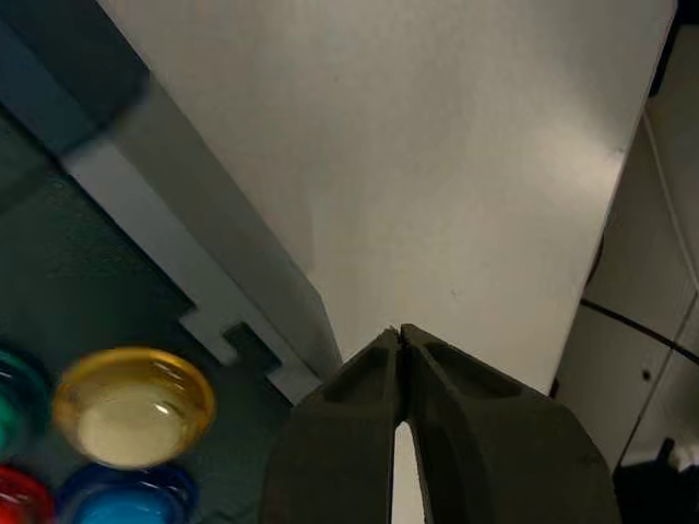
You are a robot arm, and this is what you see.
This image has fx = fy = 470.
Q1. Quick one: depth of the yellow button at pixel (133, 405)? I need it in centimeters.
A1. roughly 10.1 cm

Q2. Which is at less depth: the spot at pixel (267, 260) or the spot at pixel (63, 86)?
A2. the spot at pixel (63, 86)

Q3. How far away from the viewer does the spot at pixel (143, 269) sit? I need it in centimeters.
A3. roughly 9.5 cm

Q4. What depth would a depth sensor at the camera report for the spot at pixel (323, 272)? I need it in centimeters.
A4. roughly 20.8 cm

